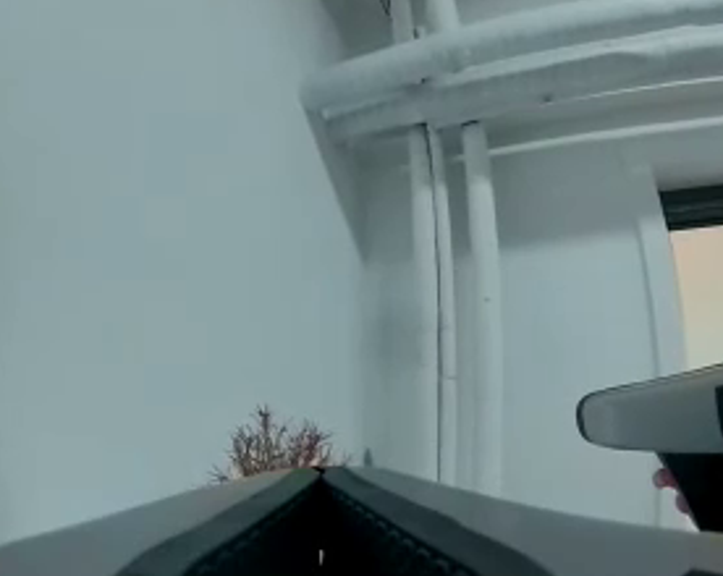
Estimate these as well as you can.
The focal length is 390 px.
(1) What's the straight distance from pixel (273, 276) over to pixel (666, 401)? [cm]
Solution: about 94.9 cm
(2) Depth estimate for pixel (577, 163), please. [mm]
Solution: about 1352 mm
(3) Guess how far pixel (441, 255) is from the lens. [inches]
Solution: about 50.0 in
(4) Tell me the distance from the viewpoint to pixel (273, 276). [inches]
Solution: about 39.7 in
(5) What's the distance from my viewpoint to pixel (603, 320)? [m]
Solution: about 1.247 m
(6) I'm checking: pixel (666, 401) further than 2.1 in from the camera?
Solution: yes
